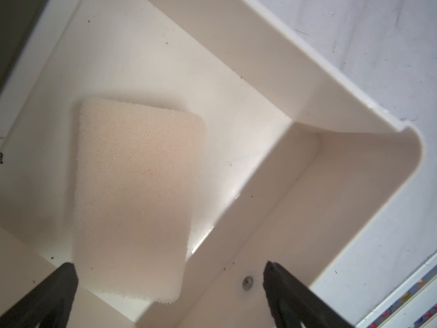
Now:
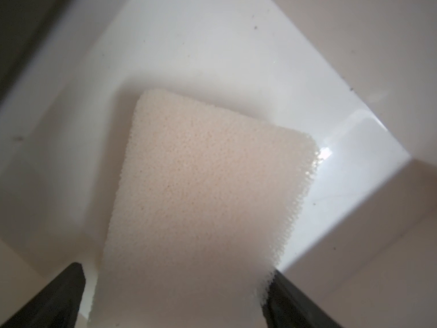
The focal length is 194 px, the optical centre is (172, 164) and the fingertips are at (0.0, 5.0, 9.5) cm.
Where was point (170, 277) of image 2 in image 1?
[123, 225]
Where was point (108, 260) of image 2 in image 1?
[78, 221]
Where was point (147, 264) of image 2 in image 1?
[105, 219]
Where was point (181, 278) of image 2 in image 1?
[131, 225]
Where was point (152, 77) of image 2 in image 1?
[99, 89]
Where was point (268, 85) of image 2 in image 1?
[181, 83]
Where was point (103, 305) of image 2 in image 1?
[80, 256]
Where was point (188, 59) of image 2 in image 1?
[123, 72]
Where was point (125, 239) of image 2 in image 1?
[87, 204]
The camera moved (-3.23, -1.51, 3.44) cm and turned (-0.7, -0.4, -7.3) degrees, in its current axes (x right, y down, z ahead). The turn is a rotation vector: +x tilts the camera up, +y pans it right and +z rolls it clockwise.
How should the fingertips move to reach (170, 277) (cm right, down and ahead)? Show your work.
Match in image 1: (123, 225)
Lens distortion: small
Without the rotation = (123, 225) rotated by (0.7, 0.4, 7.3) degrees = (117, 216)
Parallax in y = 216 - 277 = -61 px
Pixels from centre = 216 - 164 = 52 px
Depth = (focal length · move down - pixels from centre · move ahead) / parallax = (194 · (-1.51) - 52 · 3.44) / (-61) = (-292.94 - 178.88) / (-61) = -471.82 / (-61) = 7.7 cm
Right of the camera ≈ -0.1 cm
Down from the camera ≈ 4.2 cm
Offset = (right, down, depth) - fingertips = (-0.1, 4.2, 7.7) - (0.0, 5.0, 9.5) = (-0.1, -0.8, -1.8) cm
Would the fingertips close on that exact spot? maybe
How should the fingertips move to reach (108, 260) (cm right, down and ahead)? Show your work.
Match in image 1: (78, 221)
Lens distortion: small
Without the rotation = (78, 221) rotated by (0.7, 0.4, 7.3) degrees = (74, 206)
Parallax in y = 206 - 260 = -54 px
Pixels from centre = 206 - 164 = 42 px
Depth = (focal length · move down - pixels from centre · move ahead) / parallax = (194 · (-1.51) - 42 · 3.44) / (-54) = (-292.94 - 144.48) / (-54) = -437.42 / (-54) = 8.1 cm
Right of the camera ≈ -2.7 cm
Down from the camera ≈ 3.8 cm
Offset = (right, down, depth) - fingertips = (-2.7, 3.8, 8.1) - (0.0, 5.0, 9.5) = (-2.7, -1.2, -1.4) cm
Would the fingertips close on that exact spot? maybe
